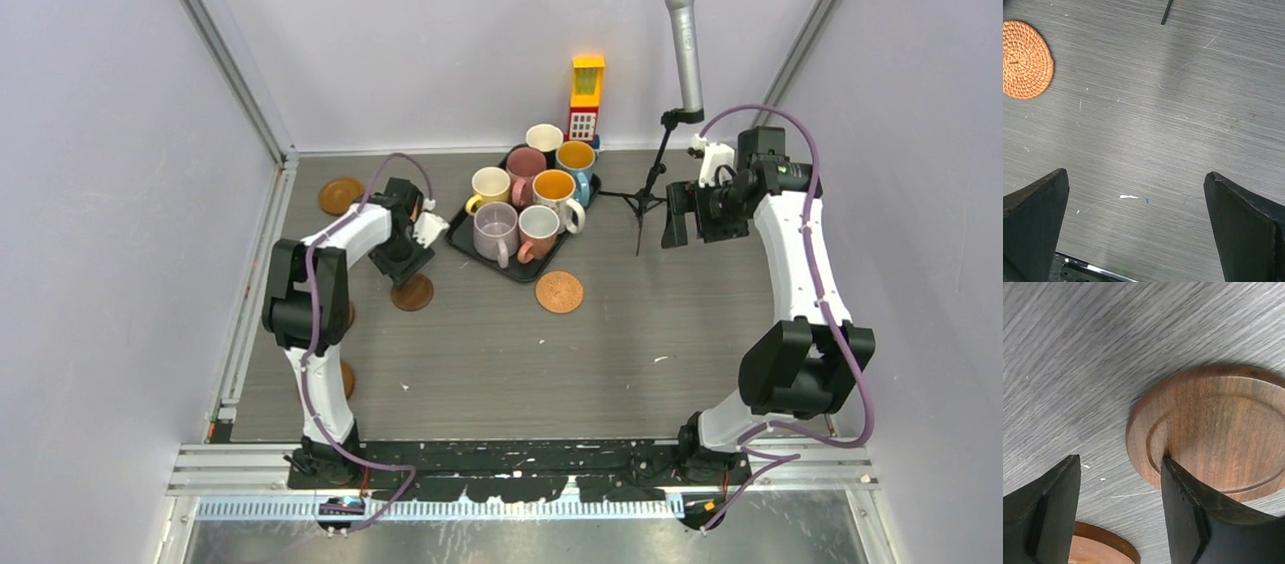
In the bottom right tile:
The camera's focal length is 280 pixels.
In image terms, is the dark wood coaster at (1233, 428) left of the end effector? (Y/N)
N.
